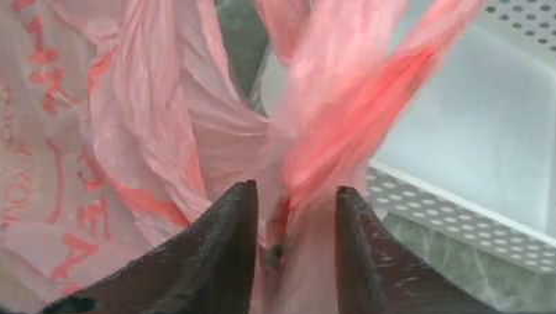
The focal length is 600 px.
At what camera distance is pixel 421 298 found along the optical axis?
0.262 ft

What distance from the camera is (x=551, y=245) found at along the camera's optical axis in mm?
371

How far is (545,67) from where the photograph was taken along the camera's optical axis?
1.716 ft

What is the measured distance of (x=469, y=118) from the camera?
0.472 meters

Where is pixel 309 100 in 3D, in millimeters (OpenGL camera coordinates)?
(8, 14, -149)

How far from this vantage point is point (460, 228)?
408 mm

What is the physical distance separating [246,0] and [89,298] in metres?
0.360

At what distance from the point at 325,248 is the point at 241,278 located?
3.5 centimetres

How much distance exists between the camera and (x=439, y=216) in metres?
0.393

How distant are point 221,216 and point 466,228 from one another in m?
0.320

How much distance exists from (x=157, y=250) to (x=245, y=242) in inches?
1.18

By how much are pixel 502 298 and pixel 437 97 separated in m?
0.161

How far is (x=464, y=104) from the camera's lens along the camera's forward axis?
1.555ft

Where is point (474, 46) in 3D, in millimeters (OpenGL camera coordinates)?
(167, 94, -493)

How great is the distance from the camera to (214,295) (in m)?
0.095

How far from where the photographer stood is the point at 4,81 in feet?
0.962

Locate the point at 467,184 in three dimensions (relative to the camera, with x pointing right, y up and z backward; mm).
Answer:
(147, -21, -455)
